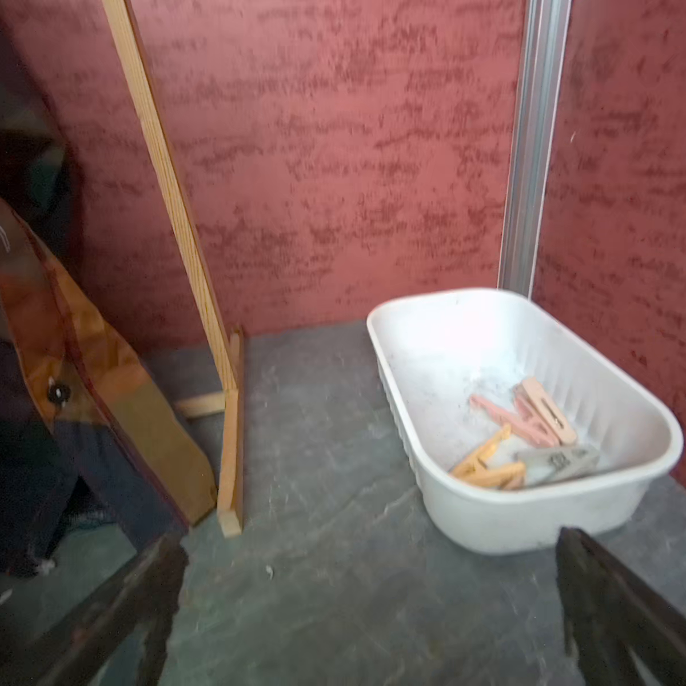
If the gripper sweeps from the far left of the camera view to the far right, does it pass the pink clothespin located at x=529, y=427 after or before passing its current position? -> after
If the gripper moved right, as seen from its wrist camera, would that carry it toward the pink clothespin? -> yes
